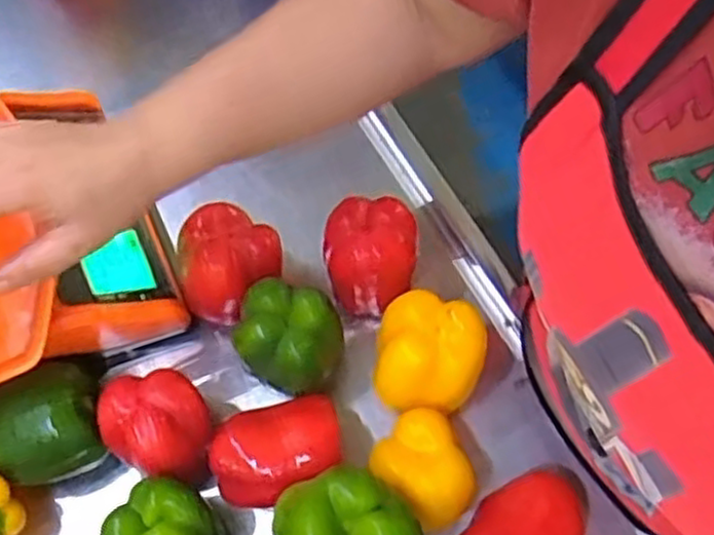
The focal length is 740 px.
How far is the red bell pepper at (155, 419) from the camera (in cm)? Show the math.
Edges: (97, 426), (214, 426)
Physical size ≈ 8.5 cm
Size in the image = 214 - 97 = 117 px
Depth = focal length · physical size / size in the image = 740 · 8.5 / 117 = 53.8 cm
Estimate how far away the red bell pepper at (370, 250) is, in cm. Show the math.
Edges: (366, 197), (366, 319)
Physical size ≈ 9.4 cm
Size in the image = 319 - 197 = 122 px
Depth = focal length · physical size / size in the image = 740 · 9.4 / 122 = 57.0 cm
